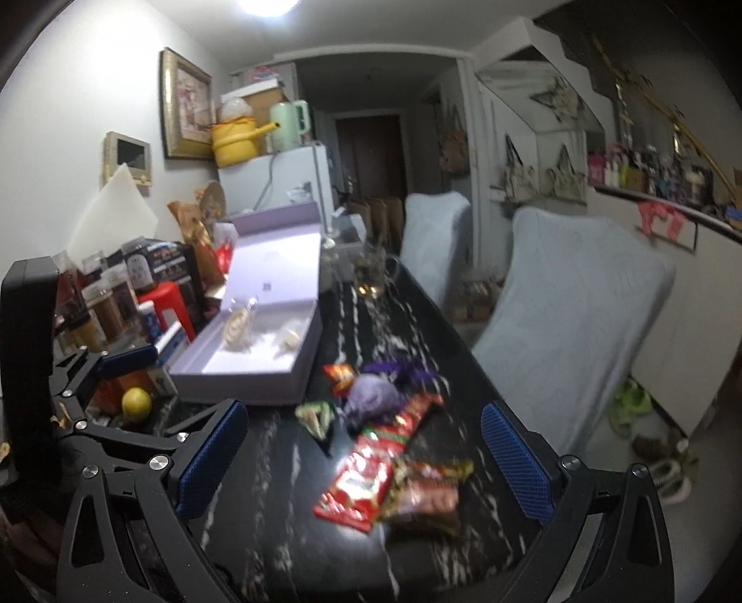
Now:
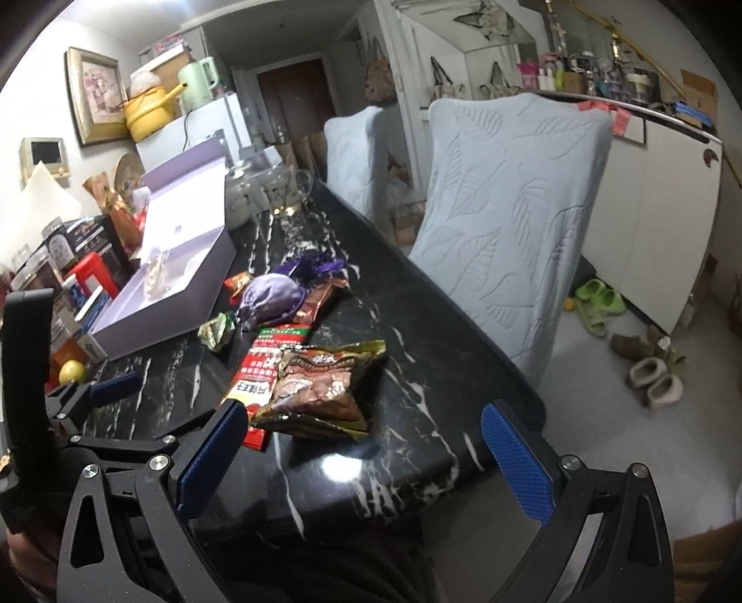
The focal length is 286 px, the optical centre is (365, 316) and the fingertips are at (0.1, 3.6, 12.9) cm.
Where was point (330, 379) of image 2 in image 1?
[442, 495]
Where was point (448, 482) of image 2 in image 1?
[504, 566]
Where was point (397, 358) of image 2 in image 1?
[480, 475]
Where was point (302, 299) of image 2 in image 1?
[401, 406]
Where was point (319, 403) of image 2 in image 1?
[435, 513]
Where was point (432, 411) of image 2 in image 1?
[501, 518]
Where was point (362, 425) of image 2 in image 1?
[458, 529]
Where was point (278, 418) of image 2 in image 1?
[401, 519]
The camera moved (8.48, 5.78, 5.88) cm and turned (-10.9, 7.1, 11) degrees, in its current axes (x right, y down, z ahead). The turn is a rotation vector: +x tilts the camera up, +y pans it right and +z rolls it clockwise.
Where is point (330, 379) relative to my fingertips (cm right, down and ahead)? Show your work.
Match in image 1: (442, 495)
Lens distortion: too large to triangulate
Depth by eye ≈ 17.3 cm
Right of the camera = (x − centre x) × depth ÷ focal length = (330 − 365) × 17.3 ÷ 286 = -2.1 cm
Down from the camera = (y − centre y) × depth ÷ focal length = (379 − 316) × 17.3 ÷ 286 = 3.8 cm
From the fingertips = (right, down, depth) − fingertips = (-2.1, 3.8, 17.3) − (0.1, 3.6, 12.9) = (-2.2, 0.2, 4.4) cm
Would the fingertips close on that exact spot? no
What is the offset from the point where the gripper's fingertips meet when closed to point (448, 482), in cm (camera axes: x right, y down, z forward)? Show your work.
Match in image 1: (504, 566)
Lens distortion: too large to triangulate
Depth by eye ≈ 14.8 cm
Right of the camera ≈ 5.1 cm
Down from the camera ≈ 10.1 cm
From the fingertips = (right, down, depth) − fingertips = (5.1, 10.1, 14.8) − (0.1, 3.6, 12.9) = (5.0, 6.5, 1.9) cm
Would the fingertips close on that exact spot? no
